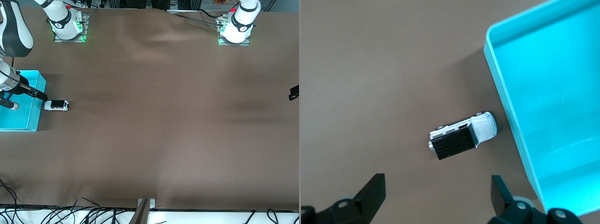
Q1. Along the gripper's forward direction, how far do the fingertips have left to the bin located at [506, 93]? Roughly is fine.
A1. ~10 centimeters.

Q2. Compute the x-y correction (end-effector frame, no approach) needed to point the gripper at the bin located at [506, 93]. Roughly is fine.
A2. 9 centimeters to the right, 8 centimeters up.

